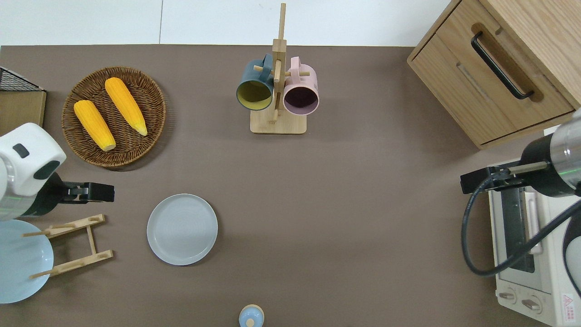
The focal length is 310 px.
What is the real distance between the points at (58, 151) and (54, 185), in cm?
7.9
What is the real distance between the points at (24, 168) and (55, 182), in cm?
7.5
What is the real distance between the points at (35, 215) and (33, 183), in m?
0.082
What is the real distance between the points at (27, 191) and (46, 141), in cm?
6.5
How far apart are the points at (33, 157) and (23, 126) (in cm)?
4.9
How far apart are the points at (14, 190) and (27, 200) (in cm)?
3.0
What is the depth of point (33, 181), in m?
0.391
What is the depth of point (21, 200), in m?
0.390
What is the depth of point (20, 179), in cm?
37.7
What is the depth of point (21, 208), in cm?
39.5
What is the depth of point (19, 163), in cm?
38.3
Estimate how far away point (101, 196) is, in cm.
50.4
